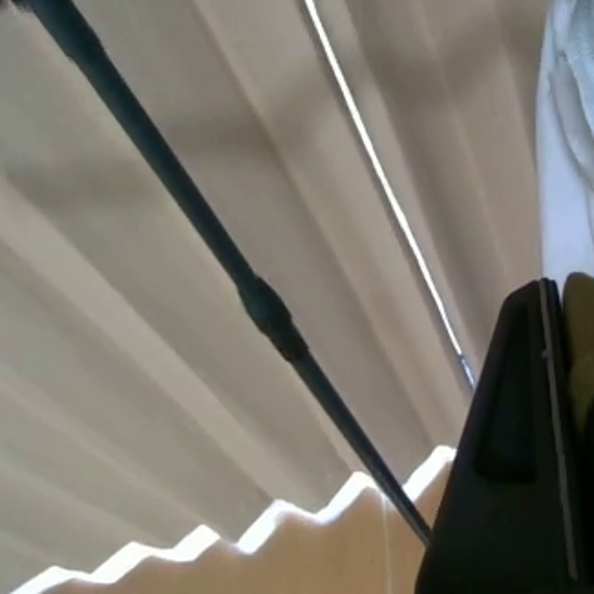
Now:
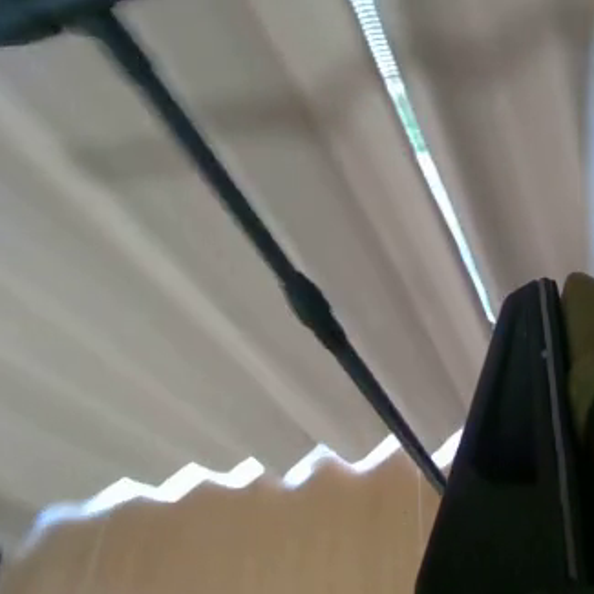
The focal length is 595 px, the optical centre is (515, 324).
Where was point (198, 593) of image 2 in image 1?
out of view
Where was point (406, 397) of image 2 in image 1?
[369, 436]
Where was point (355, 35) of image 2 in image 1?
[314, 49]
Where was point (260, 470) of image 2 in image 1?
[212, 538]
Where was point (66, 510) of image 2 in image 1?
out of view
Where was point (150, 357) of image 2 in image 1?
[91, 404]
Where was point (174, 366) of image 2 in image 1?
[118, 414]
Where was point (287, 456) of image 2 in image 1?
[242, 517]
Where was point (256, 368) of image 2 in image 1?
[209, 411]
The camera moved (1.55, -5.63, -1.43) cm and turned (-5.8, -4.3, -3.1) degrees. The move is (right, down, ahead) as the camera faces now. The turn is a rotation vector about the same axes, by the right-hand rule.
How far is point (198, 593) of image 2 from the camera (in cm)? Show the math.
Match in image 1: out of view, so can't triangulate
Estimated depth: about 124.9 cm
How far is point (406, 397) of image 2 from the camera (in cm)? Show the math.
Match in image 1: (369, 436)
Lens distortion: small
Corrected for the turn = (369, 436) rotated by (5.8, 4.3, 3.1) degrees = (413, 367)
Disparity in y = 367 - 397 = -30 px
Pixels from centre = 367 - 324 = 43 px
Depth = (focal length * move down - pixels from centre * move ahead) / disparity = (595 * (-5.63) - 43 * (-1.43)) / (-30) = (-3349.85 - (-61.49)) / (-30) = -3288.36 / (-30) = 109.6 cm
